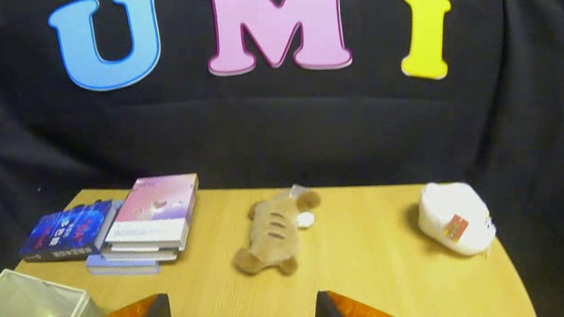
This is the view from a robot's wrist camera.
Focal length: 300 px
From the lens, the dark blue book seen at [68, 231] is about 0.536 m away.
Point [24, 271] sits 0.460 m from the camera.
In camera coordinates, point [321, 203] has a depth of 0.707 m.
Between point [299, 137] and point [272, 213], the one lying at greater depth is point [299, 137].
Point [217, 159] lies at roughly 0.815 m from the camera.
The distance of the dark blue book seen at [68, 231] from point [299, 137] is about 0.636 m.
